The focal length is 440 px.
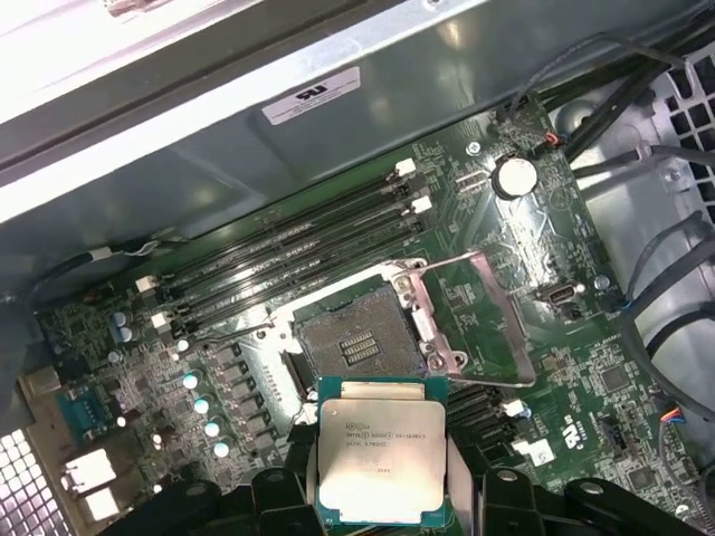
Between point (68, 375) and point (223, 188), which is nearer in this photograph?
point (223, 188)

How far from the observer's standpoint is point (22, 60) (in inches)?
10.40

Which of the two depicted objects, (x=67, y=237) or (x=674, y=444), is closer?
(x=67, y=237)

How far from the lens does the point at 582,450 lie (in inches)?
9.76

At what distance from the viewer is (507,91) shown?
0.760ft

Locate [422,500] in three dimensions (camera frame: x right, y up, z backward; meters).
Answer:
(0.022, -0.076, -0.147)

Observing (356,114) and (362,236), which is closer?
(356,114)

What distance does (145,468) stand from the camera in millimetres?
255

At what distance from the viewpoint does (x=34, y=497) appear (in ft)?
0.683

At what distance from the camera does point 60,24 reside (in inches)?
10.48

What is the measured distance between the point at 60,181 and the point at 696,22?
29.6 cm

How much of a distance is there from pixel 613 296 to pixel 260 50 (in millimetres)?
229

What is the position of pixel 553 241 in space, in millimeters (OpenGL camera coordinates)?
(109, 18, -244)

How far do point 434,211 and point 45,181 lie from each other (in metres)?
0.185

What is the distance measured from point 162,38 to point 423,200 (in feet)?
0.612

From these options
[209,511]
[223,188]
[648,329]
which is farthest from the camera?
[648,329]

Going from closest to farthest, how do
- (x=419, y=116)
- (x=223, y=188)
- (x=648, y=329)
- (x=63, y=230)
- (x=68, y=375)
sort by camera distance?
(x=63, y=230), (x=223, y=188), (x=419, y=116), (x=68, y=375), (x=648, y=329)

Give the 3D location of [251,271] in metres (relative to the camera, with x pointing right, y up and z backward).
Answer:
(-0.059, 0.001, -0.248)

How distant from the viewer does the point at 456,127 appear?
24.2 centimetres

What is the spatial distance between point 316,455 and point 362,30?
124 millimetres

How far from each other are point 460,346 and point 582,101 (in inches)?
6.29

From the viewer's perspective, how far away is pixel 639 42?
22.6 cm

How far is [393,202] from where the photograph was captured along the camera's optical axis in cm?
24.2
